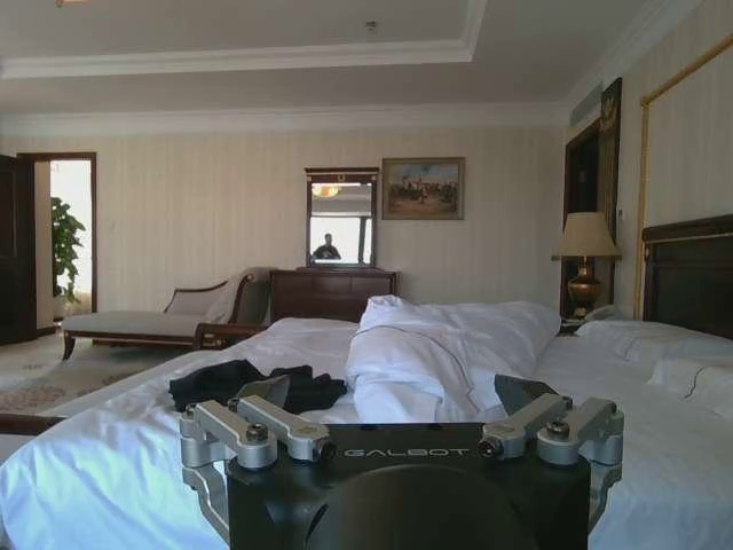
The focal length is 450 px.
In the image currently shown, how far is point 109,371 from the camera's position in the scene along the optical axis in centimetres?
371.6

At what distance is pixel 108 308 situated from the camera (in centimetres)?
480.6

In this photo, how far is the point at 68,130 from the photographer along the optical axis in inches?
187.62

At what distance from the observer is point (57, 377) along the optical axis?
3524 mm

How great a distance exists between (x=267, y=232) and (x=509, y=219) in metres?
2.382

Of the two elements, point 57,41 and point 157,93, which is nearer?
point 57,41

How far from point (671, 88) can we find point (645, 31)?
1.804ft

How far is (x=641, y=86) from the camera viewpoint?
9.043ft

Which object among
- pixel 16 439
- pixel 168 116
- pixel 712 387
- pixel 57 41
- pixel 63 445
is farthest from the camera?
pixel 168 116

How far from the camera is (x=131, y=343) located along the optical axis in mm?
4582

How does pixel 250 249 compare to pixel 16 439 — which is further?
pixel 250 249

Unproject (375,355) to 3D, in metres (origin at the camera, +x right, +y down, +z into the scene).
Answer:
(0.018, 0.180, 1.083)

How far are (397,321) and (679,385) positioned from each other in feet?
2.954

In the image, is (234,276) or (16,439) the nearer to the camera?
(16,439)

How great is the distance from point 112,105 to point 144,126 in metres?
0.334

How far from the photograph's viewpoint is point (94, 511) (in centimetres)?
85.5

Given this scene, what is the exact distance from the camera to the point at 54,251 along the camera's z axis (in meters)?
5.243

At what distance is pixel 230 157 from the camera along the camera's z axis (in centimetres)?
458.2

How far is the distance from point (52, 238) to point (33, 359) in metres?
1.782

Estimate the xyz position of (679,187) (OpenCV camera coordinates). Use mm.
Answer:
(1617, -483, 2316)

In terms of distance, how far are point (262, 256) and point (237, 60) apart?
1832mm

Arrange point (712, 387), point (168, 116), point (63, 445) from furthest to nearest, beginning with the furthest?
point (168, 116)
point (712, 387)
point (63, 445)

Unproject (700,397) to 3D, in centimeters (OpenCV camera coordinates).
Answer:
(96.0, 33.6, 128.9)
